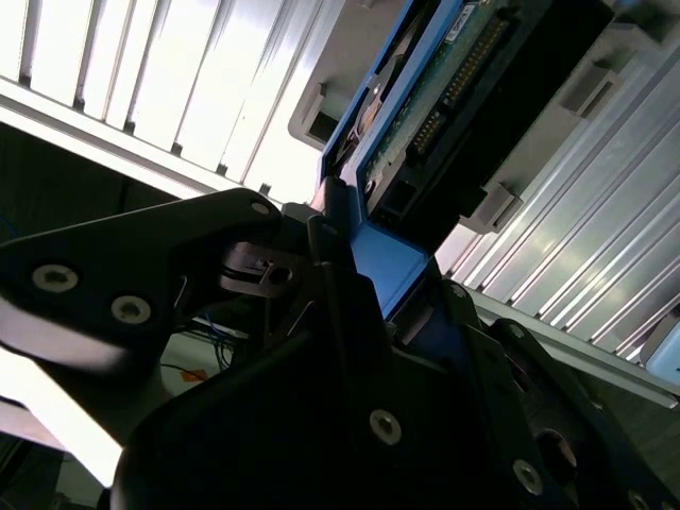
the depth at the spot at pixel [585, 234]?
It's 40.0 centimetres away.
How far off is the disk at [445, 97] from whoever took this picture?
The depth is 12.0 centimetres.
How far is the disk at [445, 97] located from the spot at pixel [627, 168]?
Roughly 33.6 centimetres in a straight line.
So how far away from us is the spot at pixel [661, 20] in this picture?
The camera is 27.7 centimetres from the spot at pixel [661, 20].
